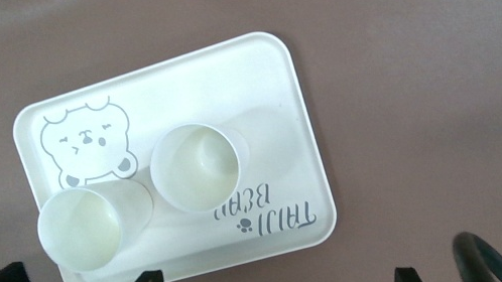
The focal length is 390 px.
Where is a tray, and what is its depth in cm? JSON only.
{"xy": [282, 91], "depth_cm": 39.1}
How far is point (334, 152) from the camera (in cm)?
39.6
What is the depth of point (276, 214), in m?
0.40
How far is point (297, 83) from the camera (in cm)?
38.4
